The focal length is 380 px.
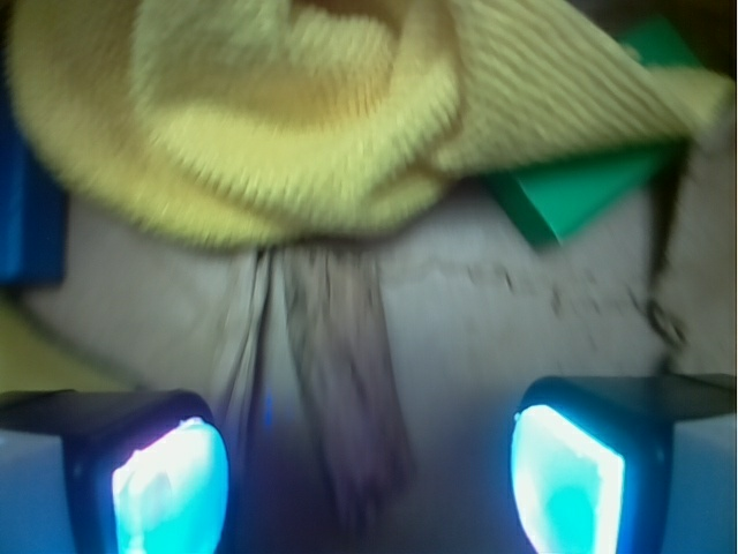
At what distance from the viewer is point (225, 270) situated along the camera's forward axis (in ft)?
0.31

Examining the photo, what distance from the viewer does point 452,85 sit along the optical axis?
62 mm

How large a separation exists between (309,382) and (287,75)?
6.8 centimetres

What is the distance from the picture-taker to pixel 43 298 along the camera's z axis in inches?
3.72

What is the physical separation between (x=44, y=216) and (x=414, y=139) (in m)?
0.09

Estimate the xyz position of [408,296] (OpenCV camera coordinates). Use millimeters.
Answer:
(15, 3, 97)

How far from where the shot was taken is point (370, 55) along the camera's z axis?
7.1 cm

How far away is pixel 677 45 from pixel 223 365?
0.447 feet

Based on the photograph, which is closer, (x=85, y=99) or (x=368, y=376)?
(x=85, y=99)

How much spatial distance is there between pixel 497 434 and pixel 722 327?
68 millimetres

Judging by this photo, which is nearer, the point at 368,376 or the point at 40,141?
the point at 40,141

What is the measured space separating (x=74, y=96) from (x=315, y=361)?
7.6 cm

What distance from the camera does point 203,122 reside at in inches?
2.81

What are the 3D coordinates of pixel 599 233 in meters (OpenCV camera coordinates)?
(0.066, -0.013, 0.098)

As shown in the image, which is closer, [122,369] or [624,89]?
[624,89]

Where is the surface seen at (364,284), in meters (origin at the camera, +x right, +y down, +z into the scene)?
(0.004, 0.000, 0.097)

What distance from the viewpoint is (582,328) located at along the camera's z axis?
97 mm

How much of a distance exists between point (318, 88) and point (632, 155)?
7.2 cm

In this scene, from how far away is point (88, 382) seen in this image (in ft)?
0.29

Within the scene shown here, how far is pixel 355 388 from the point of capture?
95mm

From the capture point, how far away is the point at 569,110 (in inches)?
2.46
